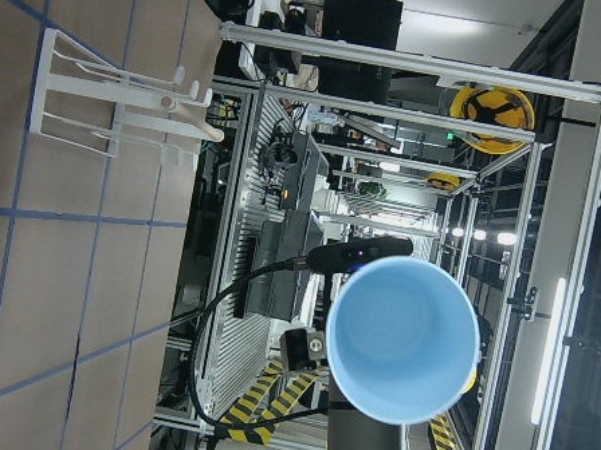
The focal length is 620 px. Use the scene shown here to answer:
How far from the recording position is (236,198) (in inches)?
81.46

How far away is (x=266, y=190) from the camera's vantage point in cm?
233.9

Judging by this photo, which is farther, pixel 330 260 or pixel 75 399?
pixel 75 399

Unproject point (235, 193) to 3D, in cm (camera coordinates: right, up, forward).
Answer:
(-21.1, 10.2, 206.5)

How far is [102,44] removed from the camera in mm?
949

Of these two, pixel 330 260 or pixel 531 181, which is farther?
pixel 531 181

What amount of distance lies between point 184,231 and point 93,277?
1.474 ft

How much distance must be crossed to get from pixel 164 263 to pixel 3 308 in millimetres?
581

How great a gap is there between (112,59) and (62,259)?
0.313 m

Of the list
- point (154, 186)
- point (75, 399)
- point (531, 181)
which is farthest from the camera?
point (531, 181)

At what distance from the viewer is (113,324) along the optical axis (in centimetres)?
116.5

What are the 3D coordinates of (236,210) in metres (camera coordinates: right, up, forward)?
(-0.209, 0.045, 2.078)

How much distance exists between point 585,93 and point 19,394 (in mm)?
1266

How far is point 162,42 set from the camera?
46.01 inches

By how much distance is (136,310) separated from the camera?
1268 millimetres

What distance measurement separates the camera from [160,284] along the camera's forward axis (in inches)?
54.73

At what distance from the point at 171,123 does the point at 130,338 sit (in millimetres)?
485

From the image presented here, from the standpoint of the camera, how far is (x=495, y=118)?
2102 mm

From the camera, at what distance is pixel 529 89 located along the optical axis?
141.3 cm

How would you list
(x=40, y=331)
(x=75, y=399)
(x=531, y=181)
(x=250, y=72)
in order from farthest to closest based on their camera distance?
(x=250, y=72) → (x=531, y=181) → (x=75, y=399) → (x=40, y=331)

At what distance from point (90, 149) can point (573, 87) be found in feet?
3.409

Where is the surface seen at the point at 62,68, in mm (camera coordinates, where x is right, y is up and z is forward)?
(-310, 203, 852)

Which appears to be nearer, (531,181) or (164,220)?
(164,220)
